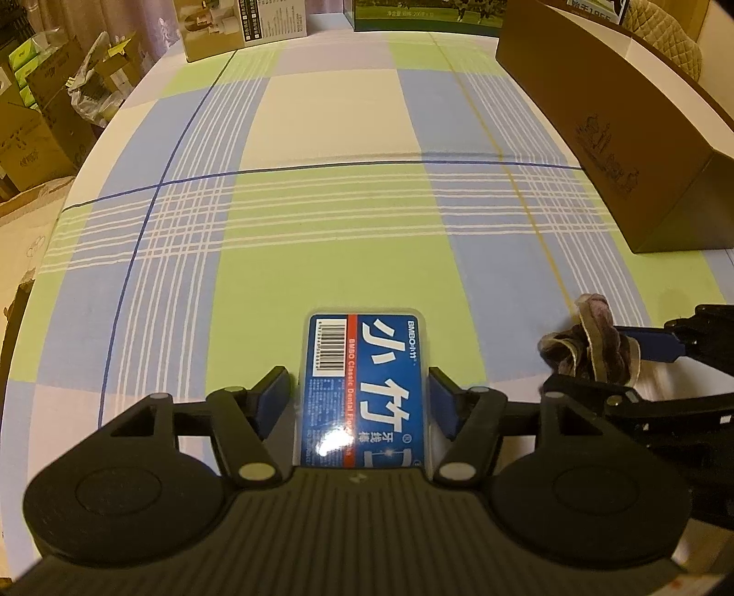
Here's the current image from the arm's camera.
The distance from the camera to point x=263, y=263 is 20 centimetres.
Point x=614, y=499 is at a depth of 4 centimetres.
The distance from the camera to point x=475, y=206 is 23 centimetres.
